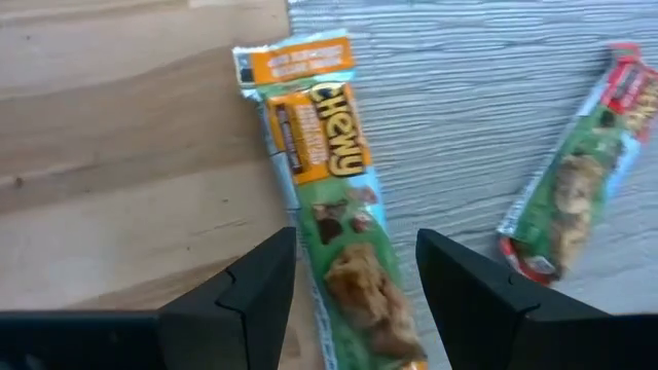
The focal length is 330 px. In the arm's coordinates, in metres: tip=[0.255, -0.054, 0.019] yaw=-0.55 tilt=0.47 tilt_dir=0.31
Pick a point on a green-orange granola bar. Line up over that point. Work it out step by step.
Green-orange granola bar: pixel (329, 195)
Going straight down, the gripper lands at: (357, 244)
Error right in the picture ≈ -0.009 m
Error up in the picture ≈ 0.017 m
Picture right, in the arm's axes = (cos(yaw), sin(yaw)) = (cos(-0.55), sin(-0.55)) = (0.853, -0.523)
Picture up, in the arm's axes = (-sin(yaw), cos(yaw)) = (0.523, 0.853)
Move = error right * picture right + error up * picture up = -0.009 * (0.853, -0.523) + 0.017 * (0.523, 0.853) = (0.001, 0.019) m
Goal = tip + move = (0.255, -0.054) + (0.001, 0.019) = (0.256, -0.035) m
Length of the move = sqrt(0.001^2 + 0.019^2) = 0.019 m
Lined up to begin with (within 0.02 m)? 0.019 < 0.02, so yes
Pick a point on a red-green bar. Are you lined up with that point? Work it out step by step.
Red-green bar: pixel (576, 180)
Going straight down, the gripper lands at: (357, 244)
Error right in the picture ≈ 0.099 m
Error up in the picture ≈ 0.022 m
Picture right, in the arm's axes = (cos(yaw), sin(yaw)) = (cos(-0.55), sin(-0.55)) = (0.853, -0.523)
Picture up, in the arm's axes = (-sin(yaw), cos(yaw)) = (0.523, 0.853)
Move = error right * picture right + error up * picture up = 0.099 * (0.853, -0.523) + 0.022 * (0.523, 0.853) = (0.096, -0.033) m
Goal = tip + move = (0.255, -0.054) + (0.096, -0.033) = (0.351, -0.087) m
Length of the move = sqrt(0.096^2 + (-0.033)^2) = 0.102 m
Lined up (within 0.02 m)? 0.102 >= 0.02, so no
